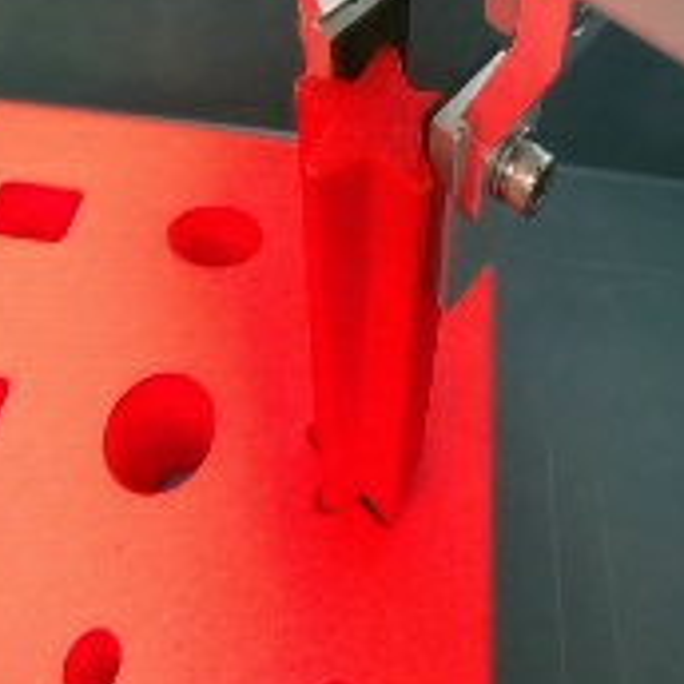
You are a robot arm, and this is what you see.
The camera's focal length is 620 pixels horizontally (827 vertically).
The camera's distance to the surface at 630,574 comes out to 9.2 in.
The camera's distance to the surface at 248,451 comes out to 7.9 in.
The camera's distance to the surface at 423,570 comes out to 7.2 in.
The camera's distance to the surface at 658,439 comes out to 10.3 in.
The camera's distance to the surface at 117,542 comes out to 7.3 in.
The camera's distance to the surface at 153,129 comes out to 10.9 in.
